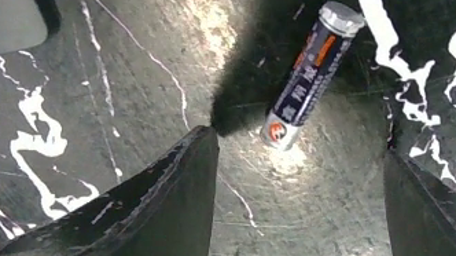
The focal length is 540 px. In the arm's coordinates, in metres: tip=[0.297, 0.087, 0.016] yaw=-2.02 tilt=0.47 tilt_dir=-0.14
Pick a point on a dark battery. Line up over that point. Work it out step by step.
Dark battery: at (309, 91)
Going straight down, the gripper lands at: (301, 153)
Offset right in the image ≈ 0.005 m
Offset up in the image ≈ 0.025 m
Image right, in the arm's axes = (cos(yaw), sin(yaw)) = (cos(-2.02), sin(-2.02)) = (-0.434, -0.901)
Image up, in the arm's axes = (-sin(yaw), cos(yaw)) = (0.901, -0.434)
Move = offset right × image right + offset up × image up = 0.005 × (-0.434, -0.901) + 0.025 × (0.901, -0.434) = (0.020, -0.015) m
New position = tip + move = (0.297, 0.087) + (0.020, -0.015) = (0.317, 0.072) m
Length of the move = √(0.020² + (-0.015)²) = 0.025 m
Already lined up (within 0.02 m)? 0.025 ≥ 0.02, so no
